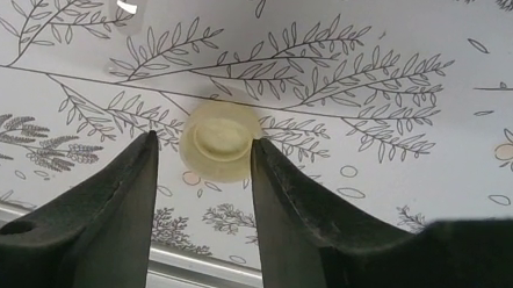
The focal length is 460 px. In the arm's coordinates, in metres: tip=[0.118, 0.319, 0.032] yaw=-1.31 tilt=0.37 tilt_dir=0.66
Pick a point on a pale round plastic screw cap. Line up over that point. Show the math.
Pale round plastic screw cap: at (221, 129)
Going straight down, the gripper lands at: (213, 107)
Gap right in the image ≈ 0.004 m
Gap up in the image ≈ -0.008 m
Image right, in the arm's axes = (cos(yaw), sin(yaw)) = (cos(-1.31), sin(-1.31)) = (0.258, -0.966)
Image up, in the arm's axes = (-sin(yaw), cos(yaw)) = (0.966, 0.258)
Move = gap right × image right + gap up × image up = 0.004 × (0.258, -0.966) + (-0.008) × (0.966, 0.258) = (-0.007, -0.006) m
Goal = tip + move = (0.118, 0.319) + (-0.007, -0.006) = (0.111, 0.313) m
Distance to move = √((-0.007)² + (-0.006)²) = 0.009 m
Lined up before moving (within 0.02 m)? 0.009 < 0.02, so yes
